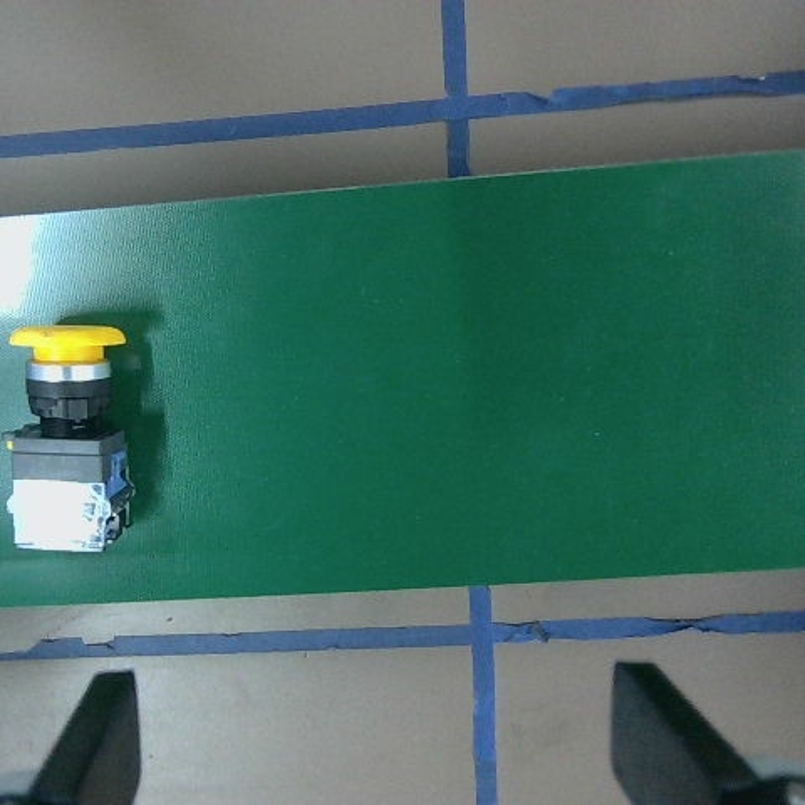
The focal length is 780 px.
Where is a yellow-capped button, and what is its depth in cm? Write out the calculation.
Position in the image: (61, 342)
Edges: (12, 344), (119, 344)
Apparent size = 119 − 12 = 107 px
Physical size ≈ 3.8 cm
Depth = focal length × physical size / apparent size = 780 × 3.8 / 107 = 27.7 cm
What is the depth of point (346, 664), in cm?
36.9
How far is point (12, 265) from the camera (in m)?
0.293
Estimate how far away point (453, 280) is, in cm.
28.3
